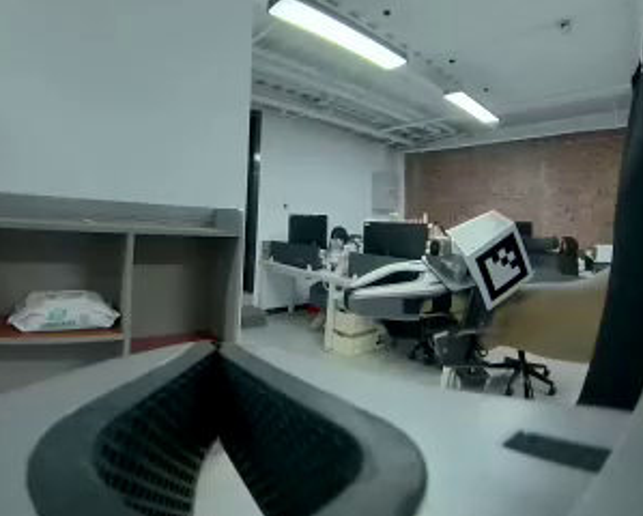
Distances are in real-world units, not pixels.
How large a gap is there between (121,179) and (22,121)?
261 mm

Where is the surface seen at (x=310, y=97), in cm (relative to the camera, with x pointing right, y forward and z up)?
(-5.3, 383.8, 199.9)

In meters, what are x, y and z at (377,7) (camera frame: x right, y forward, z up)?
(0.549, 2.097, 1.842)

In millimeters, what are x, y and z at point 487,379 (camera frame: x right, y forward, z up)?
(1220, 2422, -893)

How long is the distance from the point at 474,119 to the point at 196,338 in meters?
4.982

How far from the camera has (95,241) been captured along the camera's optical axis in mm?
605

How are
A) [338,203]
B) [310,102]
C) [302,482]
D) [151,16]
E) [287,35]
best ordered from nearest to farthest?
1. [302,482]
2. [151,16]
3. [287,35]
4. [310,102]
5. [338,203]

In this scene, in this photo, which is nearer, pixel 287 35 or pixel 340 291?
pixel 287 35

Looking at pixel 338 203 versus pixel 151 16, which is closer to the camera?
pixel 151 16

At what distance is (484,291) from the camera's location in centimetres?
33.5

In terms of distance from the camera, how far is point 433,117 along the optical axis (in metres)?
4.463

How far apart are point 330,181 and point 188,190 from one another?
3.862 m

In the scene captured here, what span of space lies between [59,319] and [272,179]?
138.44 inches

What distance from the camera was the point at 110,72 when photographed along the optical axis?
21.86 inches

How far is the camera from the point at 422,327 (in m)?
0.403

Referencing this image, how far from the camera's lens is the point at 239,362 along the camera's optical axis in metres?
0.102

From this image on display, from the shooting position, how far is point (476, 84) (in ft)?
11.397

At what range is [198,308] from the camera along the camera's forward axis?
0.815 metres

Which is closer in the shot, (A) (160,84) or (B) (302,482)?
(B) (302,482)

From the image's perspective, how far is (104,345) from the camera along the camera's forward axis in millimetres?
653

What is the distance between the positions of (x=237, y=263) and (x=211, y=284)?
0.131m

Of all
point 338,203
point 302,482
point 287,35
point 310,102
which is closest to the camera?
point 302,482

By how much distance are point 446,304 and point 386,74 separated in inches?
138.47
